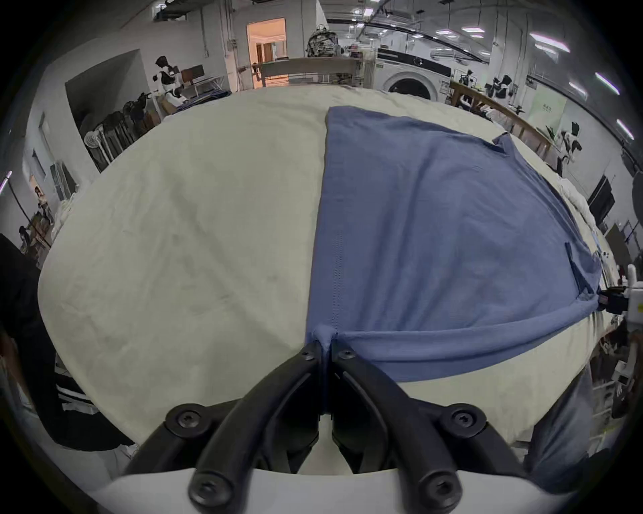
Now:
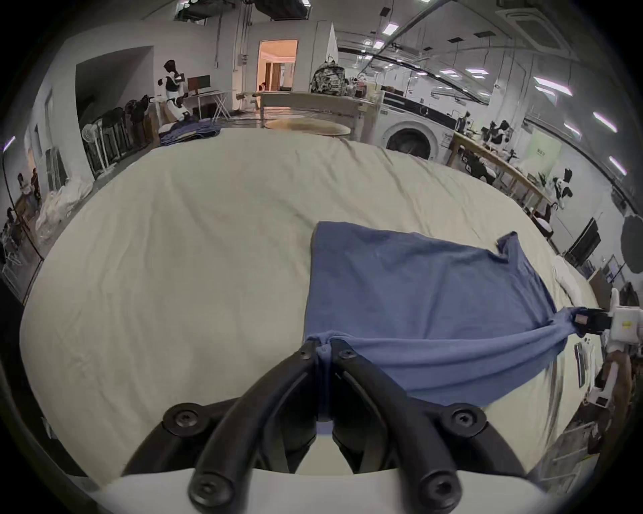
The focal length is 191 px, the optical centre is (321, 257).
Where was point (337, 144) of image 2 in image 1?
[339, 87]
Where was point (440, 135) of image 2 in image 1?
[437, 83]
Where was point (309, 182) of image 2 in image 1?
[319, 101]
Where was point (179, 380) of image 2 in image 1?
[215, 186]
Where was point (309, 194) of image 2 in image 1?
[320, 105]
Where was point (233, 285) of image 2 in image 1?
[268, 136]
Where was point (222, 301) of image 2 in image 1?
[260, 143]
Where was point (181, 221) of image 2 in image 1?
[217, 126]
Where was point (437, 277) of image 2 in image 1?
[435, 140]
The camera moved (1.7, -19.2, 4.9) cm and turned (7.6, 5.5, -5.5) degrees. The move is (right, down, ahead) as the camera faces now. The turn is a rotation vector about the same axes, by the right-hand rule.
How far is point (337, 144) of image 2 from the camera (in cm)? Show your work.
Match in image 1: (339, 87)
Lens distortion: too large to triangulate
Estimated depth ≈ 63.2 cm
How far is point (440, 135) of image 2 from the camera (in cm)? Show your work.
Match in image 1: (437, 83)
Lens distortion: too large to triangulate
Estimated depth ≈ 100.8 cm
